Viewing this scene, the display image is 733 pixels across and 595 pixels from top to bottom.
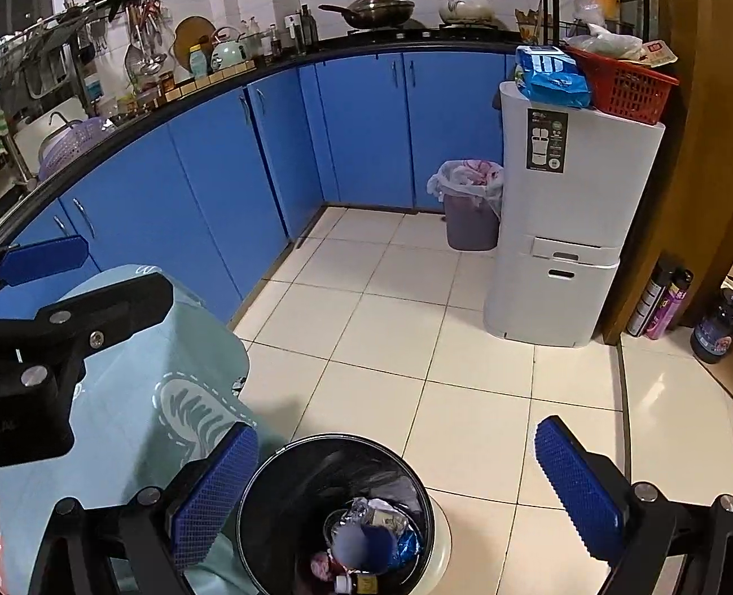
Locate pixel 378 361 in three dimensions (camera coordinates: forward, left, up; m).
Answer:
(0.997, -0.034, -0.185)

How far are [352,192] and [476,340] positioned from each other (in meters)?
0.953

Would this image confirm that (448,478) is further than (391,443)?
No

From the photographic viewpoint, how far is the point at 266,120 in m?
1.119

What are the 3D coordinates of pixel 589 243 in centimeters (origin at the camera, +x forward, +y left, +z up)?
(68.1, -51.4, 13.6)

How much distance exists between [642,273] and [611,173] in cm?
32.1

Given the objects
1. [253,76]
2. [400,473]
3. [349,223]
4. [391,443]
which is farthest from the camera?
[349,223]

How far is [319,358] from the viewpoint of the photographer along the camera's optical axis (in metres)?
1.035

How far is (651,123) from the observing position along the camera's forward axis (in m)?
0.430

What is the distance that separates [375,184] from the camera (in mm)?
1515

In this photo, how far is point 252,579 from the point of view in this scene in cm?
25.4

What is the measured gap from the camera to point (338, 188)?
1606 millimetres

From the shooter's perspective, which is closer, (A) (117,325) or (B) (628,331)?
(A) (117,325)

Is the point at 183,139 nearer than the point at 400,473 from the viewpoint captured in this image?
No

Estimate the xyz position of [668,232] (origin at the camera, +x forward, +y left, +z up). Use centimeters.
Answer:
(59.0, -72.0, 17.7)

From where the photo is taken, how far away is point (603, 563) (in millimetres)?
461

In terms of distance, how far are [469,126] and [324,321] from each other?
90.4 centimetres

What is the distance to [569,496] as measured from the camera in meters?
0.075

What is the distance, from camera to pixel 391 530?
452mm

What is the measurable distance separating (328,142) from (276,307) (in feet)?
2.525

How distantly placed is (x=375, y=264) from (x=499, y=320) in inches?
21.50

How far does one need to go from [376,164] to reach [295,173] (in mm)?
352

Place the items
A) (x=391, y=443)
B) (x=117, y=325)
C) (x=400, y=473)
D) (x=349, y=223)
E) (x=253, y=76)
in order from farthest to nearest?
(x=349, y=223) → (x=253, y=76) → (x=391, y=443) → (x=400, y=473) → (x=117, y=325)
